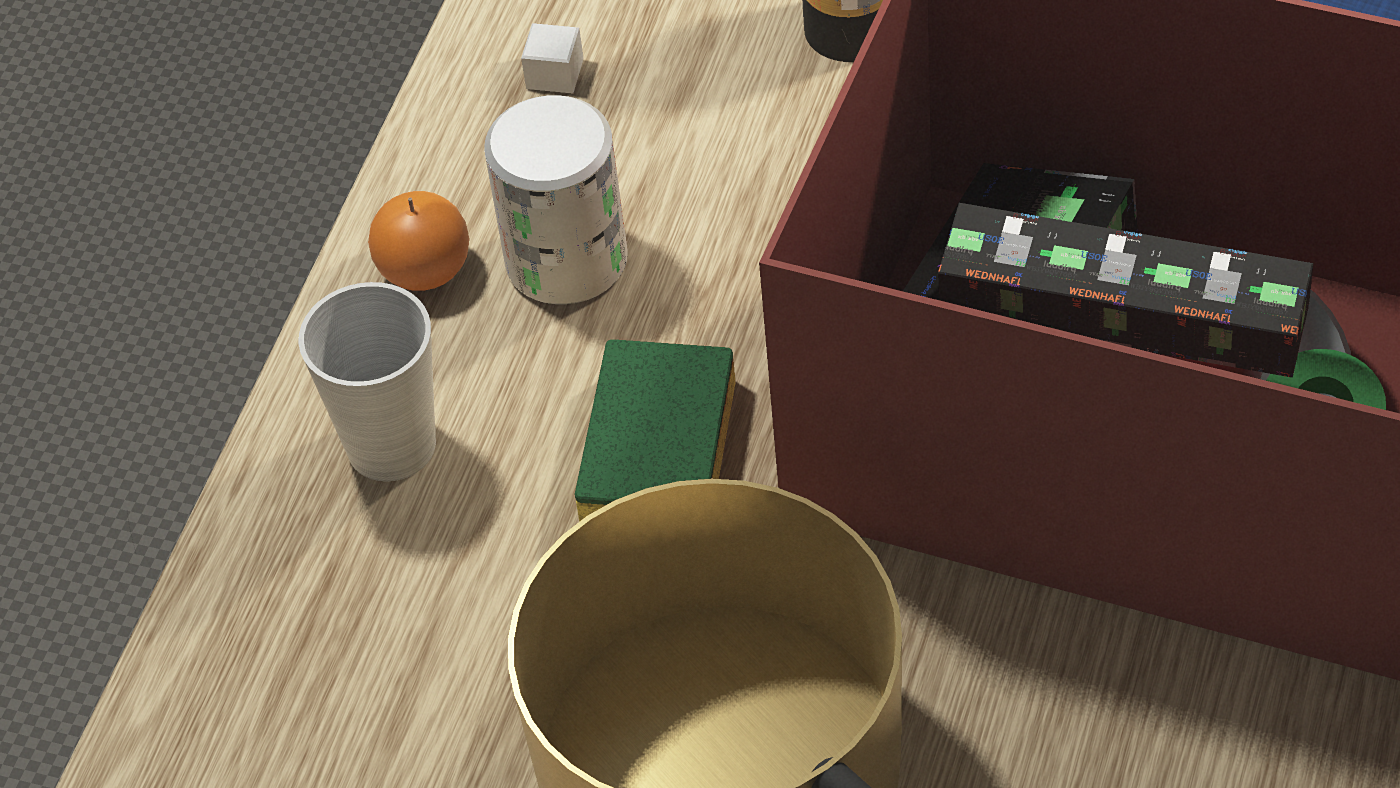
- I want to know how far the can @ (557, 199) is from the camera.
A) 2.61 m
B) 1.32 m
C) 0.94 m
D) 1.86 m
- D
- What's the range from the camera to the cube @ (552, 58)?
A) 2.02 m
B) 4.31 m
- A
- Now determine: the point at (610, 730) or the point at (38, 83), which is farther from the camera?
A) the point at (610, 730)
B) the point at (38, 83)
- B
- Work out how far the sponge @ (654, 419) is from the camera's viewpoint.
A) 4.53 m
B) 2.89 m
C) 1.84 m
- C
